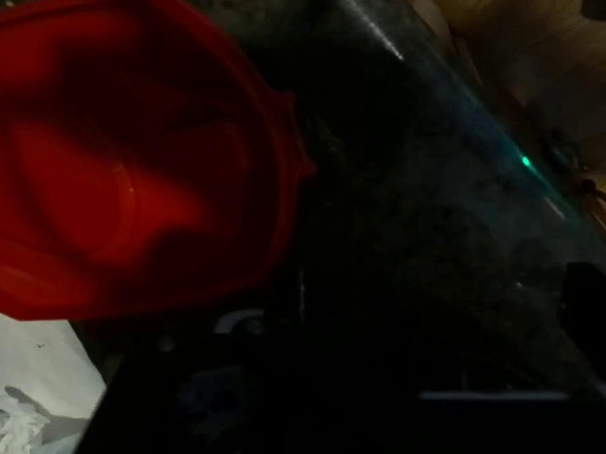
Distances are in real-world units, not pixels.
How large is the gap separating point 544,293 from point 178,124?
0.173 meters

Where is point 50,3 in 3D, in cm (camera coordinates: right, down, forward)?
(-9.4, -8.4, 19.7)

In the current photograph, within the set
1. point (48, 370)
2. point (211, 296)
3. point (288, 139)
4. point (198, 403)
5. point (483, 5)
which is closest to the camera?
point (198, 403)

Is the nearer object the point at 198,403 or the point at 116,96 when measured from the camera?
the point at 198,403

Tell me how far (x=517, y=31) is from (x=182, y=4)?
91.7 centimetres

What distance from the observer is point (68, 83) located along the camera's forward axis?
21.1cm

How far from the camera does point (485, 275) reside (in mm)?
222

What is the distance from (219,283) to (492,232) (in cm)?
12.2

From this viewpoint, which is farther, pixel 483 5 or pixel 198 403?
pixel 483 5

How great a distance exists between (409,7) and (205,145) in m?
0.096

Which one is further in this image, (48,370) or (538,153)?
(48,370)

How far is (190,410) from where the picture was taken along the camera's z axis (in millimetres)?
108

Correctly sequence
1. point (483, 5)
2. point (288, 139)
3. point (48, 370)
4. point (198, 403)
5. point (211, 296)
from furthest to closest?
1. point (483, 5)
2. point (48, 370)
3. point (211, 296)
4. point (288, 139)
5. point (198, 403)

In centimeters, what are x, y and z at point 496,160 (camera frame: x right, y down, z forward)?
(7.8, -2.7, 20.1)

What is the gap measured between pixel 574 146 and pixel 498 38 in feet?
0.888

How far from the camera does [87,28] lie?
19.8 centimetres

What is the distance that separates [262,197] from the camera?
21.1cm

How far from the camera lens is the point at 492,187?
0.205 meters

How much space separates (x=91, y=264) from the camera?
0.241m

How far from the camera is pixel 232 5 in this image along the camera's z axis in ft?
0.650

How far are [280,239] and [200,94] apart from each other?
0.217ft

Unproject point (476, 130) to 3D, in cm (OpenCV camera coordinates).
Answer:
(6.9, -3.8, 19.8)

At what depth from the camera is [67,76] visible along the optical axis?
0.210m
